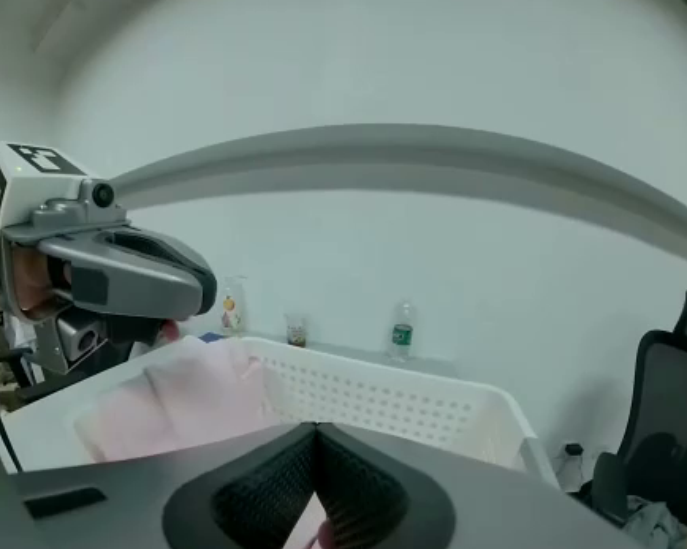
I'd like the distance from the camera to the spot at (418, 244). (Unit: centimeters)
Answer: Roughly 78.7 centimeters from the viewpoint.
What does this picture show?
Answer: A white basket with pink fabric at its left side sits in front of a pale wall, with grippers in the foreground and at the left, a few containers behind it, and a dark chair on the right.
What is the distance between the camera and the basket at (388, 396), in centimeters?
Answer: That's 25.6 centimeters.
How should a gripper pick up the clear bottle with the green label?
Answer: Grip it gently around the middle and keep it upright so the thin plastic isn't crushed.
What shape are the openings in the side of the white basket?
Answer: They are small, rounded holes arranged in rows.
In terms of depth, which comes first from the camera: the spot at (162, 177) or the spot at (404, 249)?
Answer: The spot at (404, 249), it seems.
